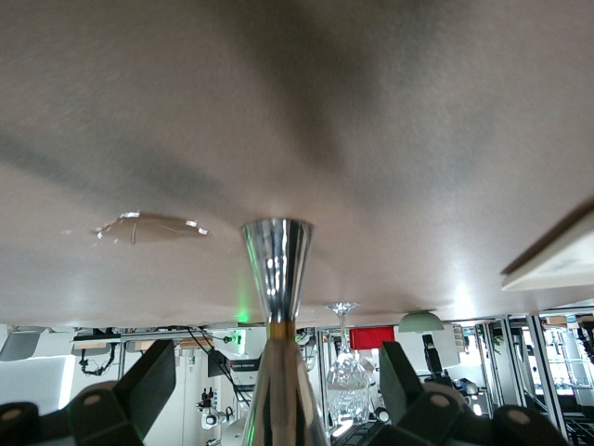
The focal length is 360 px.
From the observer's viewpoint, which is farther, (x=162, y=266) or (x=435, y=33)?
(x=162, y=266)

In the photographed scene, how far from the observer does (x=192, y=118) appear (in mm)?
94

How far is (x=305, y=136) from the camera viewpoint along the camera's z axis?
10.5cm

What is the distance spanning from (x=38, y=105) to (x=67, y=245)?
140 millimetres

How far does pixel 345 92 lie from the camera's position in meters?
0.088

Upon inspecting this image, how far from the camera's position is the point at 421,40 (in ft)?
0.238

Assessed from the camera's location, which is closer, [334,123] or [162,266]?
[334,123]

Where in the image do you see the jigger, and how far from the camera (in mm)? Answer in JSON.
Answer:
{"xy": [277, 307], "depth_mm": 178}

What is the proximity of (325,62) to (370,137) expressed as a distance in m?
0.035

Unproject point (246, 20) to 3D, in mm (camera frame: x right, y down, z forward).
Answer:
(-10, -38, 66)

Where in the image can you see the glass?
[345,372]

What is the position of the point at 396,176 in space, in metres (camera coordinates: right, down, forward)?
(0.036, -0.019, 0.134)

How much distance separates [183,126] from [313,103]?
0.036 m

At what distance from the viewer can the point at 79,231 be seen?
0.585ft

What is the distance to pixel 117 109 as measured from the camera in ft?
0.291

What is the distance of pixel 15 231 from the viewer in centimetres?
17.2

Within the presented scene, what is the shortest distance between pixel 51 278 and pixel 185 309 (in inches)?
12.01

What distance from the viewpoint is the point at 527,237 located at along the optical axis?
0.235 meters

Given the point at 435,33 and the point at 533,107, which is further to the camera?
the point at 533,107
